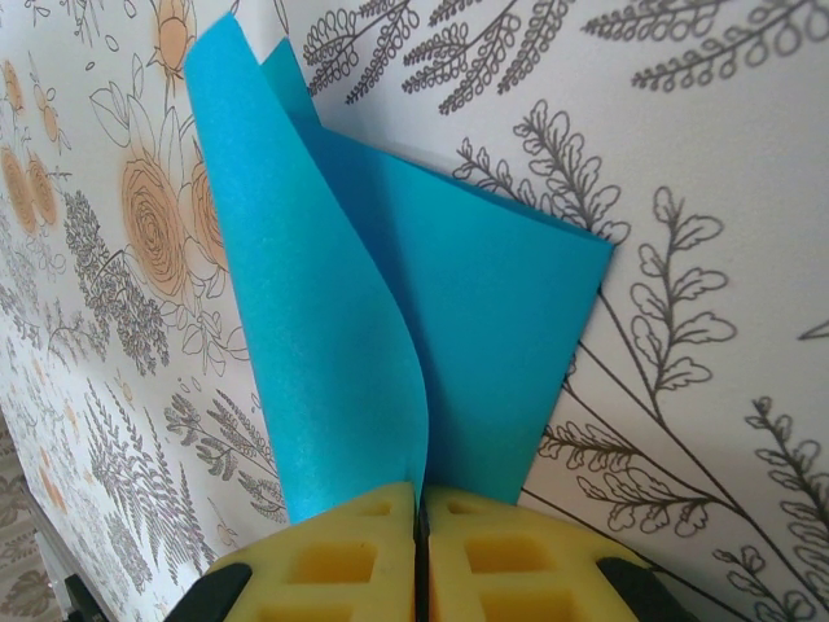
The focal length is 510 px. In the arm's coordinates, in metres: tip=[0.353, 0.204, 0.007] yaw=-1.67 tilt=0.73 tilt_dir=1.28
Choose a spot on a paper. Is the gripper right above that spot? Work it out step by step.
Paper: at (389, 323)
Spot straight below the gripper: (424, 503)
Offset right in the picture ≈ -0.002 m
Offset up in the picture ≈ 0.037 m
Picture right, in the arm's axes = (cos(yaw), sin(yaw)) = (cos(-1.67), sin(-1.67)) = (-0.099, -0.995)
Picture up, in the arm's axes = (-sin(yaw), cos(yaw)) = (0.995, -0.099)
Move = offset right * picture right + offset up * picture up = -0.002 * (-0.099, -0.995) + 0.037 * (0.995, -0.099) = (0.037, -0.002) m
New position = tip + move = (0.353, 0.204) + (0.037, -0.002) = (0.390, 0.202) m
Length of the move = sqrt(0.037^2 + (-0.002)^2) = 0.037 m
Lined up (within 0.02 m)? 0.037 >= 0.02, so no
